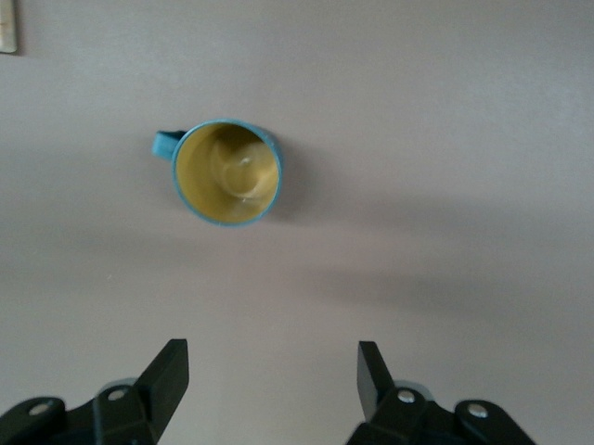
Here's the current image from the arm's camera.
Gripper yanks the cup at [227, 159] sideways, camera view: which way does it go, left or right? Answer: Right
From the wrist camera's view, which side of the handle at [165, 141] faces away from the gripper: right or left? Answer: Left
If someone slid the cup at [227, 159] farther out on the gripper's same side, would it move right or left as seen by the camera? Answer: Left
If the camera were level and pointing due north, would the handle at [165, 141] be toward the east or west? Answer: West
